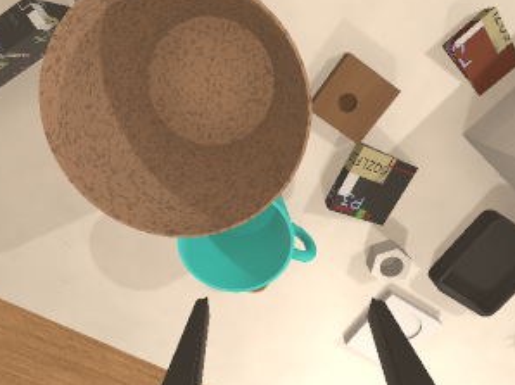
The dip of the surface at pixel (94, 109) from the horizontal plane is 89°.
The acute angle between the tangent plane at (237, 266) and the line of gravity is 3°.
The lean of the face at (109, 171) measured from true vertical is 0°.
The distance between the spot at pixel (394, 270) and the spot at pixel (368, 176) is 11.5 cm.
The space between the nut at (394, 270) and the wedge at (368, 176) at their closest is 1.8 cm.
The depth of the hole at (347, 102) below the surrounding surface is 1.2 cm.
